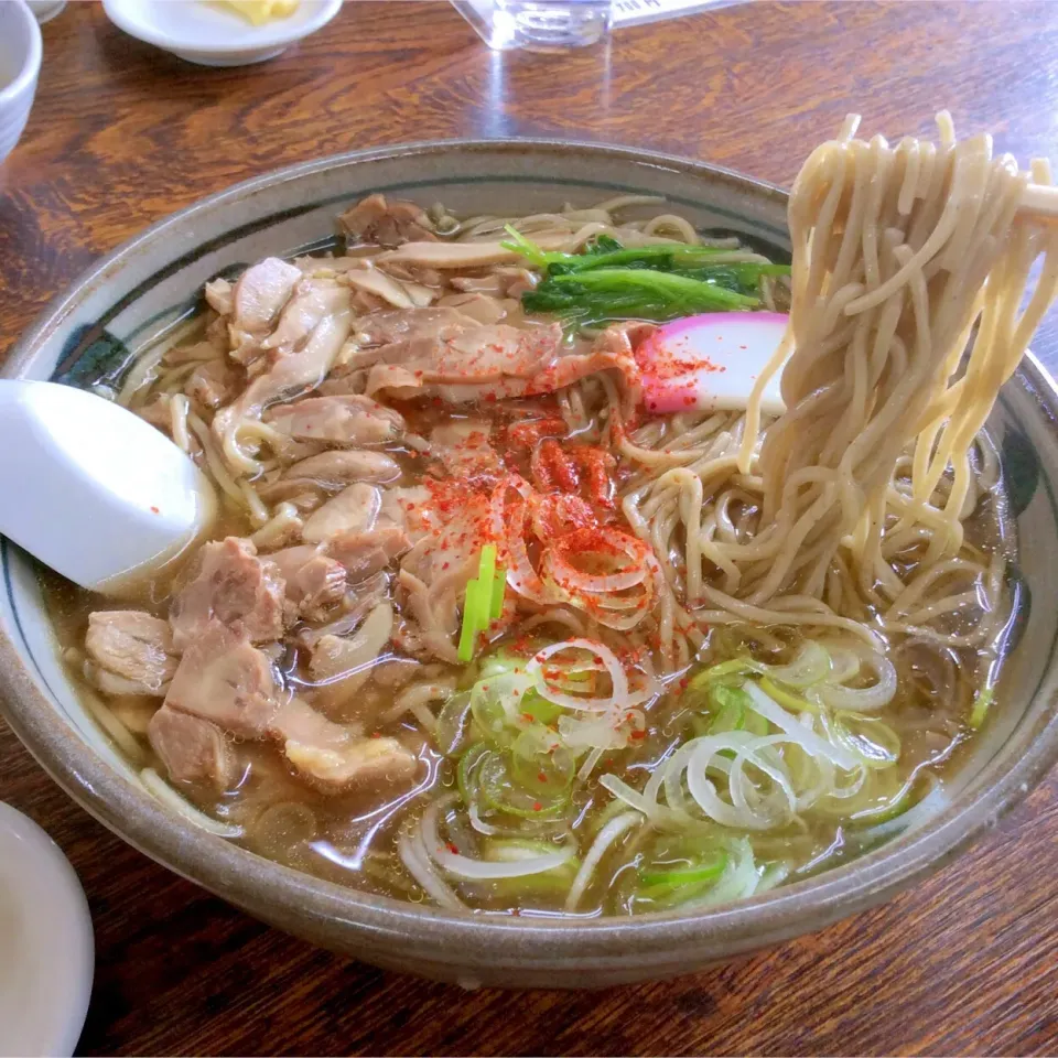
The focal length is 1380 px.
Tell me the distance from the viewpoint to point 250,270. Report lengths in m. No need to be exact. 0.32 m.
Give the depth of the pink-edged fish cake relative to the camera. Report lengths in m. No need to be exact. 0.31 m.
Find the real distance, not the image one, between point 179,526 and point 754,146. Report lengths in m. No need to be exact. 0.21 m.
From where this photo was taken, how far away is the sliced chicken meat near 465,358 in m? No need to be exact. 0.31 m.
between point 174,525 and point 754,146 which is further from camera Point 754,146.
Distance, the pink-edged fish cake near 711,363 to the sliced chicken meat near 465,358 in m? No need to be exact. 0.06 m.
